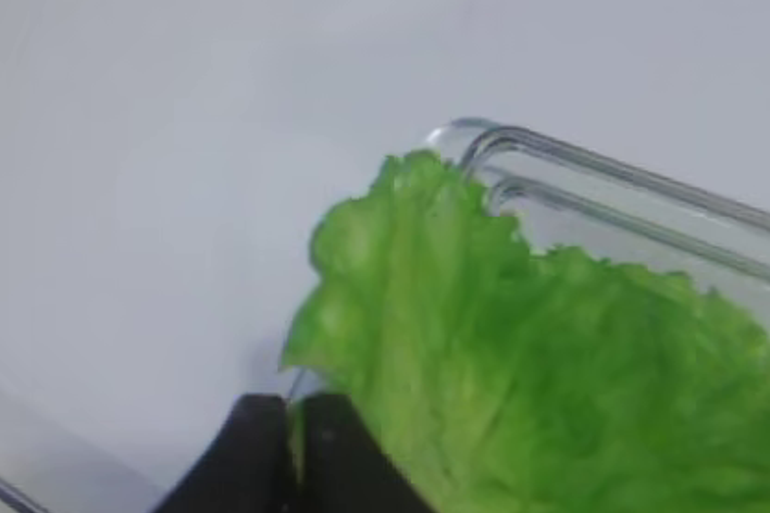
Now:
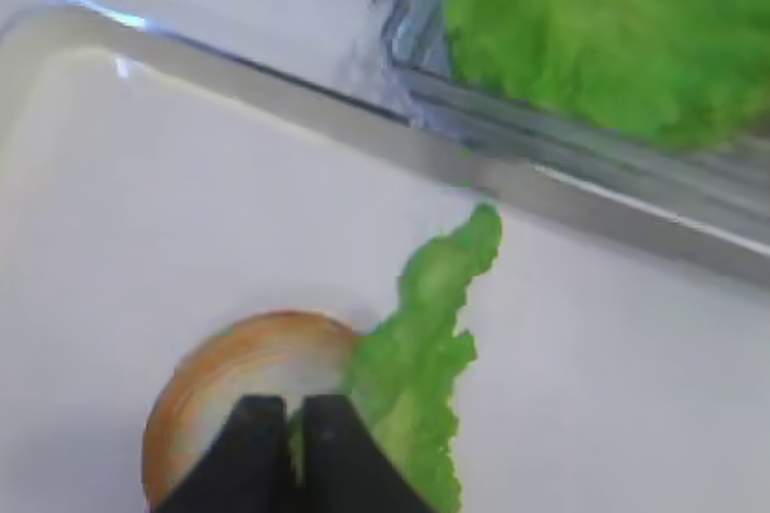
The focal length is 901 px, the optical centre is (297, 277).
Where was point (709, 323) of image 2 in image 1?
out of view
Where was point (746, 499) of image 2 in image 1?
out of view
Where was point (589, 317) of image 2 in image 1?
out of view
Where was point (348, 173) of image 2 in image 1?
out of view
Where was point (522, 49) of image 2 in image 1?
out of view
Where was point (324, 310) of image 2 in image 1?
out of view
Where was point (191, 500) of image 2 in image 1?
on the gripper
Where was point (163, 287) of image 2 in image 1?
out of view
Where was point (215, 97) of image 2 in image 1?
out of view
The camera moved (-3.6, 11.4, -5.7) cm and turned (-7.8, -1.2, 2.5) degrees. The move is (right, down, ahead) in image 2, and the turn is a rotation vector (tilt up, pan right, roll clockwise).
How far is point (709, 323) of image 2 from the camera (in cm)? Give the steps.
In image 1: out of view, so can't triangulate
Depth ≈ 26.5 cm
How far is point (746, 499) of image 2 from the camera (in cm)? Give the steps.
In image 1: out of view, so can't triangulate
Depth ≈ 25.4 cm
